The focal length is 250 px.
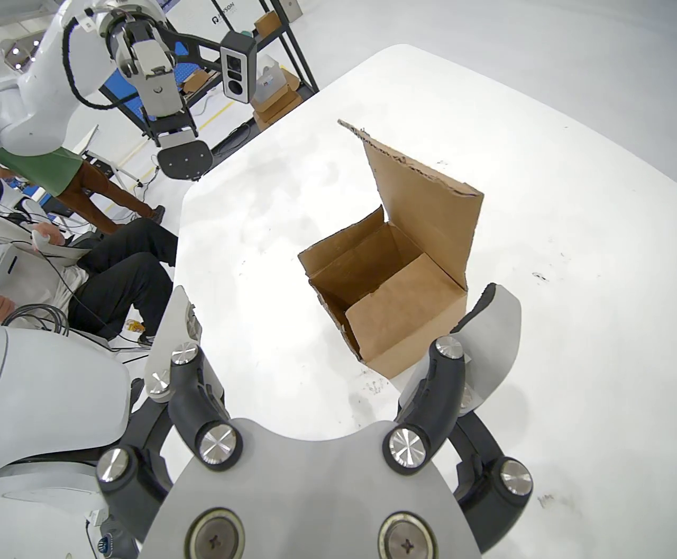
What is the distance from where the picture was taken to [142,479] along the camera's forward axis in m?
0.060

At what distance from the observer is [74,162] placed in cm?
158.9

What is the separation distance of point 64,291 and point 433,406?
1.221 metres

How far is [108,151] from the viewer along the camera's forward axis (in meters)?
3.376

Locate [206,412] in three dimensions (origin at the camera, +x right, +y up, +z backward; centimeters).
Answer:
(-3.0, -3.5, -6.7)

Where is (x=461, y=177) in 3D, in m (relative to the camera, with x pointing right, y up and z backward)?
(0.162, 0.114, -0.278)

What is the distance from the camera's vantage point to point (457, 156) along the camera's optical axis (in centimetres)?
29.5

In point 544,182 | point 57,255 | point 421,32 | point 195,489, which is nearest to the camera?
point 195,489

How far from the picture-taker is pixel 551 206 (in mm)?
218

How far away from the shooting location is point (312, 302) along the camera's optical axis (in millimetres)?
299

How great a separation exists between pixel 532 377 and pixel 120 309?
1173 mm

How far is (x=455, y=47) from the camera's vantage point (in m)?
1.477

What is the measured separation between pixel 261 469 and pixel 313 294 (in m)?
0.250

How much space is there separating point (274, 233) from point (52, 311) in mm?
554

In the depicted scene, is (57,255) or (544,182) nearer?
(544,182)

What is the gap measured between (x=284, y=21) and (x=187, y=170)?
128.1 cm

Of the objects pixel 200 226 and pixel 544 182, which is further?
pixel 200 226

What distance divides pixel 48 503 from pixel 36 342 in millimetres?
250

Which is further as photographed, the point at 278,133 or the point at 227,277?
the point at 278,133

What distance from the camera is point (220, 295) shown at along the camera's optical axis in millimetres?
384

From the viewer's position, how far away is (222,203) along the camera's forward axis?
1.712 ft

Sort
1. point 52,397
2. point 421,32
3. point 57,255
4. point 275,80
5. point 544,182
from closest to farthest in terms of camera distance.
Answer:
point 544,182 < point 52,397 < point 57,255 < point 275,80 < point 421,32

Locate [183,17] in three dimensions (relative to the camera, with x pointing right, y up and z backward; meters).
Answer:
(-1.659, 3.200, -2.871)
